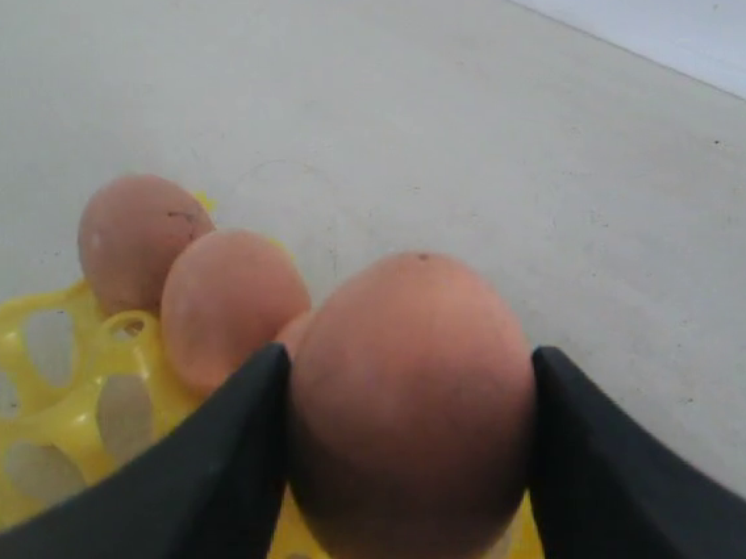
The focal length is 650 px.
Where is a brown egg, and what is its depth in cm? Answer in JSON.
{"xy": [412, 378], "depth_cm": 9.5}
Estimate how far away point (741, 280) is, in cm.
27.2
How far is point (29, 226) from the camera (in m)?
0.296
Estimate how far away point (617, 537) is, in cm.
7.4
